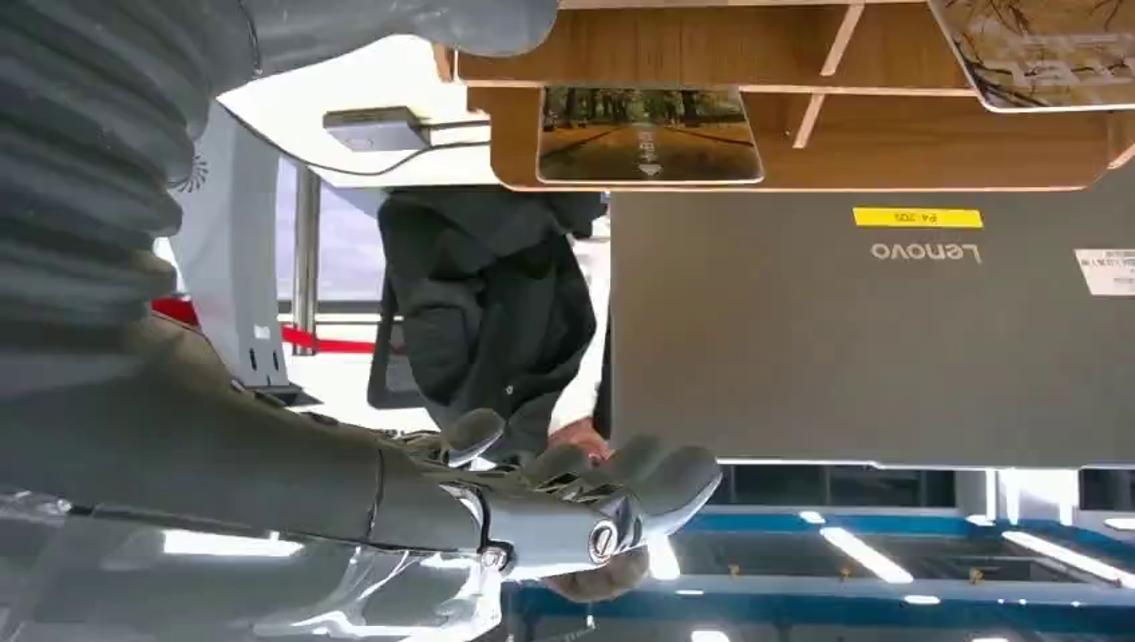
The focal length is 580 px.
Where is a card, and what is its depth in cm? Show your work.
Location: (628, 137)
Edge pixels: (540, 134), (753, 137)
Size in pixels = √((753 - 540)² + (137 - 134)²) = 213 px
Actual size ≈ 5.2 cm
Depth = focal length · actual size / size in pixels = 580 · 5.2 / 213 = 14.2 cm
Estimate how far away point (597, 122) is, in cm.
14.5
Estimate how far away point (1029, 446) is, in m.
0.28
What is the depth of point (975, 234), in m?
0.32
